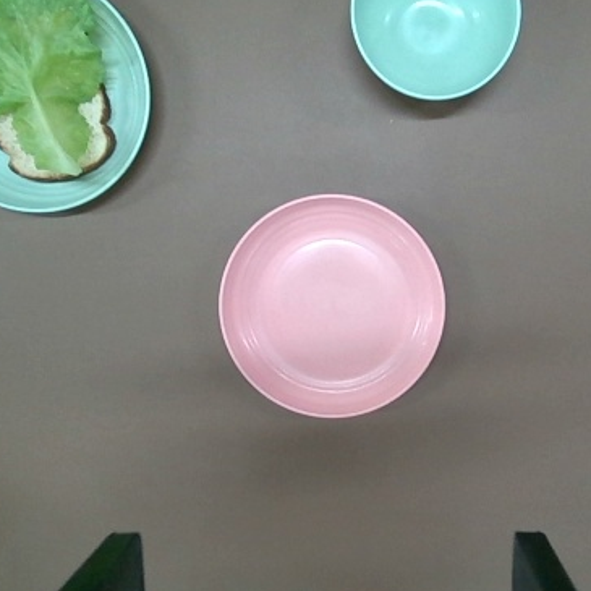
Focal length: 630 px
Along the tool's pointing axis, how far past the tip is the shallow round matte pink plate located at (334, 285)? A rough figure will do.
411mm.
Q: Based on the wrist camera image, which vertical direction must the end effector shift to point directly at the shallow round matte pink plate?
Up.
